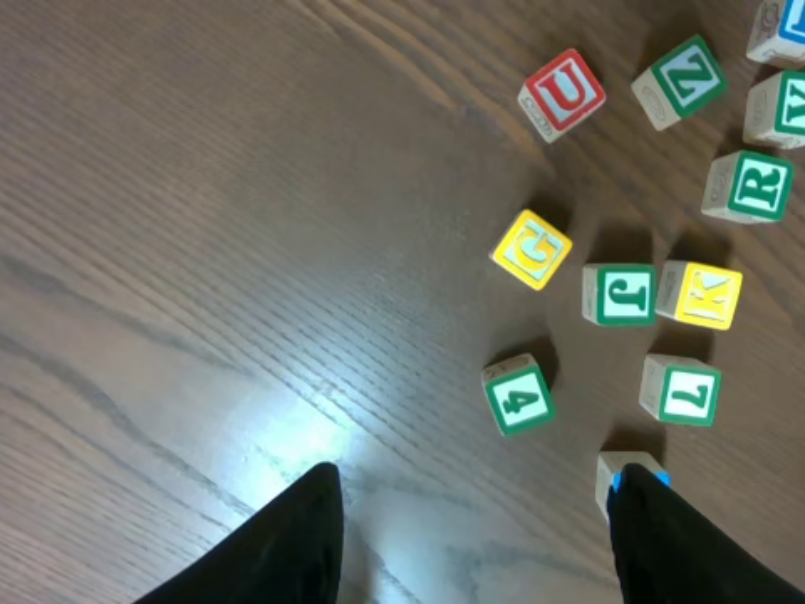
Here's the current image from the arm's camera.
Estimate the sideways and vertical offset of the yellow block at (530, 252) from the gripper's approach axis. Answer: 28 mm right, then 23 mm down.
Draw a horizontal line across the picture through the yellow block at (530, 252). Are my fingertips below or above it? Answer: Below.
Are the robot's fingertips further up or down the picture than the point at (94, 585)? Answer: Up.
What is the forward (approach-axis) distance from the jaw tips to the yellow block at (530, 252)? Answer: 181 mm forward.
